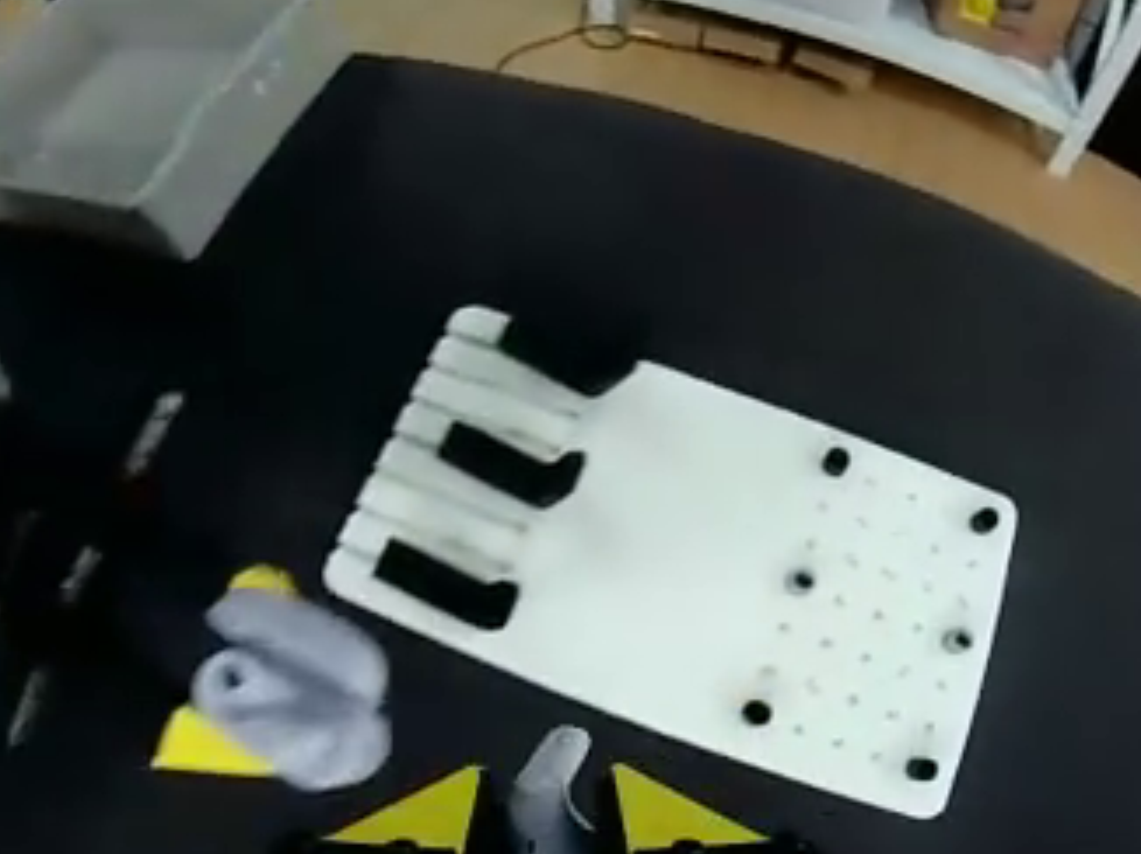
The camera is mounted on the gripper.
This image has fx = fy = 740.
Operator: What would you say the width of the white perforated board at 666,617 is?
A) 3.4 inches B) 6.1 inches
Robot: B
